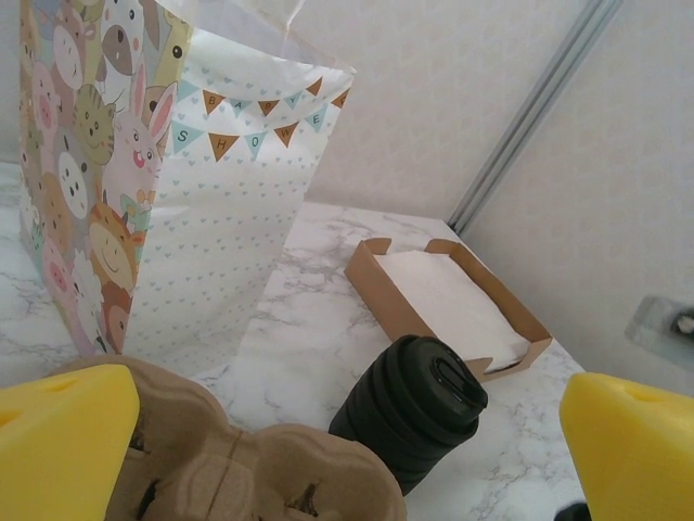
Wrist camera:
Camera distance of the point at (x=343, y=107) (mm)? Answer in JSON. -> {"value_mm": 637}
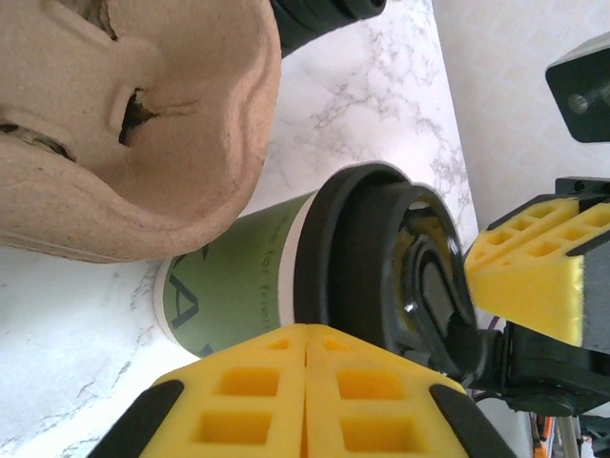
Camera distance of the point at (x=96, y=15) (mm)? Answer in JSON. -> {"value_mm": 119}
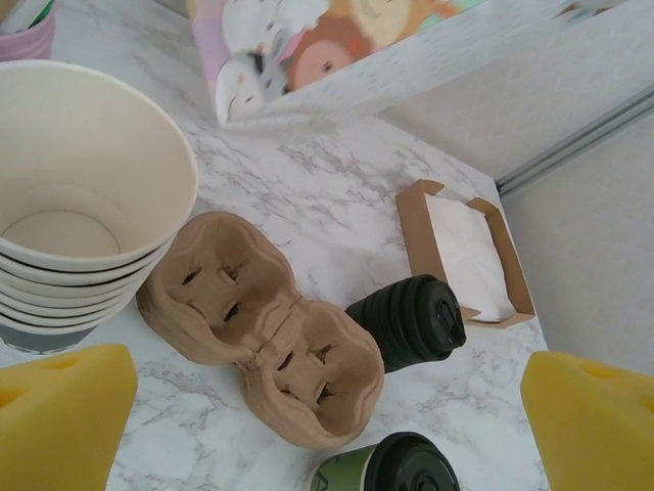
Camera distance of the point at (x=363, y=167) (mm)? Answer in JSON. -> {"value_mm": 628}
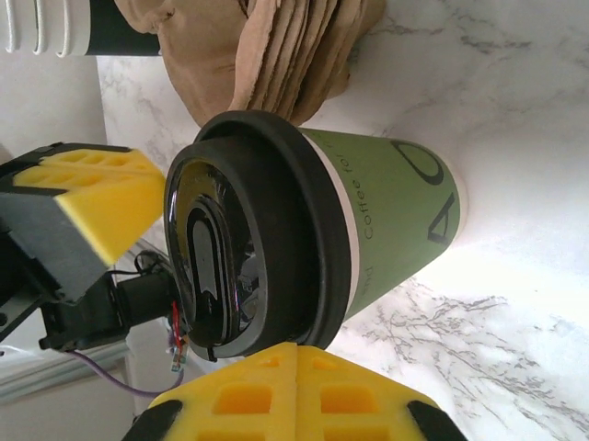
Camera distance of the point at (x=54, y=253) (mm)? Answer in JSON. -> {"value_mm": 152}
